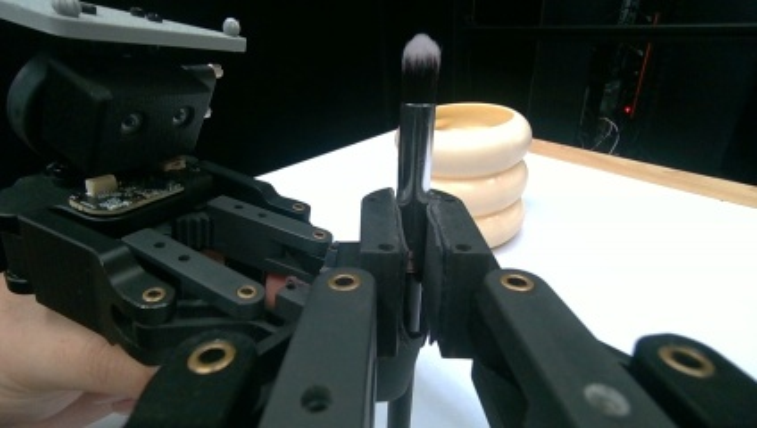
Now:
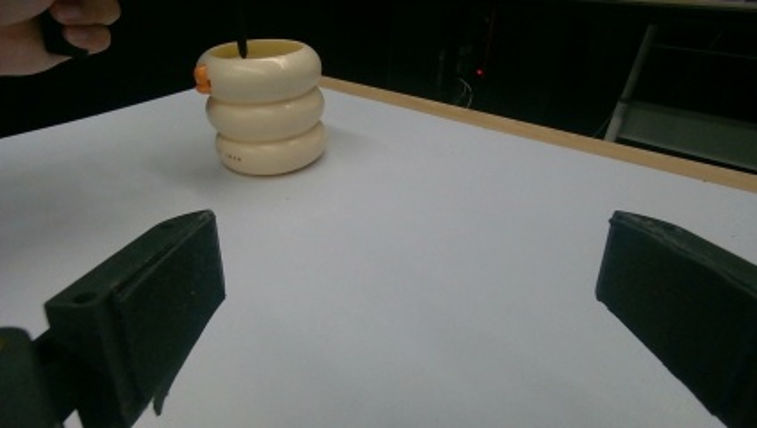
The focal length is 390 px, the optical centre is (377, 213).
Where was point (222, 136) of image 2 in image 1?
hidden
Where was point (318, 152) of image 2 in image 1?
[517, 229]
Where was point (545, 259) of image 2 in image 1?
out of view
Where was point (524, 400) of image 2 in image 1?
out of view
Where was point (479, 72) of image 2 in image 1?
[627, 109]
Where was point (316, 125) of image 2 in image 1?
[518, 200]
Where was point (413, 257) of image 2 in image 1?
hidden
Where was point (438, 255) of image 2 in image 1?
hidden
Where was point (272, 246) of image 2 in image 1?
hidden
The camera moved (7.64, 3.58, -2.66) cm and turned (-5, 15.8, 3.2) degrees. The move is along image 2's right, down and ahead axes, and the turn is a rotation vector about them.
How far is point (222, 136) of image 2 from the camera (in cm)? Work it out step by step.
Same point in image 1: hidden, so can't triangulate
Estimated depth ≈ 33.5 cm
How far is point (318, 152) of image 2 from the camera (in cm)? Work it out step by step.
Same point in image 1: (517, 229)
Lens distortion: small
Corrected for the turn = (517, 229) rotated by (5, -15.8, -3.2) degrees = (404, 190)
Shift in x = 404 - 318 = 86 px
Pixels from centre = 404 - 377 = 27 px
Depth = (focal length * move right - pixels from centre * move ahead) / shift = (390 * 7.64 - 27 * (-2.66)) / 86 = (2979.6 - (-71.82)) / 86 = 3051.42 / 86 = 35.5 cm
